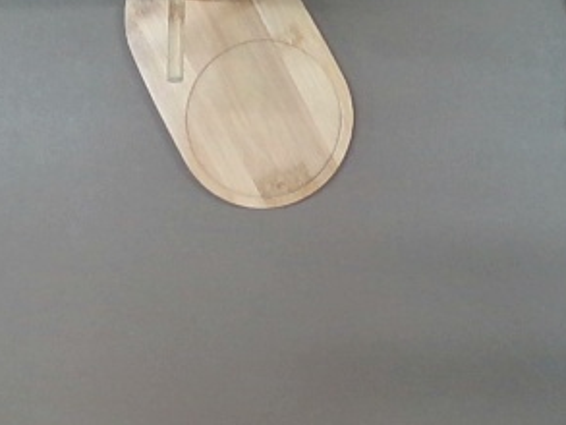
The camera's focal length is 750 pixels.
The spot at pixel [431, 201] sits sixty-one centimetres from the camera.
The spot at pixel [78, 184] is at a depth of fifty-nine centimetres.
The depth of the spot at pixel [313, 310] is sixty-one centimetres.
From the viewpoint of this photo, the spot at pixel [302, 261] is sixty-one centimetres away.
